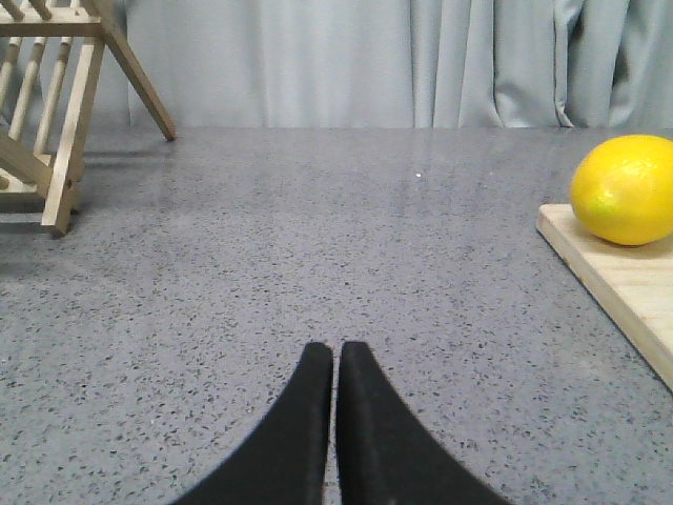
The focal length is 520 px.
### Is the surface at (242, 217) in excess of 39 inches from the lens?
No.

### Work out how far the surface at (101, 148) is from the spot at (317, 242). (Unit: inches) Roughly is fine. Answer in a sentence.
The surface at (101, 148) and the spot at (317, 242) sit about 14 inches from each other.

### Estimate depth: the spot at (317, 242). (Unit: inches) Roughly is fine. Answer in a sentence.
The image puts the spot at (317, 242) at a depth of 15 inches.

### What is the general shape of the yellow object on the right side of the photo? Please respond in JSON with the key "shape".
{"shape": "rounded"}

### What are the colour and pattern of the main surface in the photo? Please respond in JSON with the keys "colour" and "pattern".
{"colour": "grey", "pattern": "speckled"}

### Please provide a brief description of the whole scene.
A speckled grey surface extends towards a pale, pleated backdrop that resembles a curtain. A wooden slatted rack stands on the left, and a rounded yellow object rests on a light wooden board on the right. Two dark, pointed gripper fingers are visible at the bottom centre.

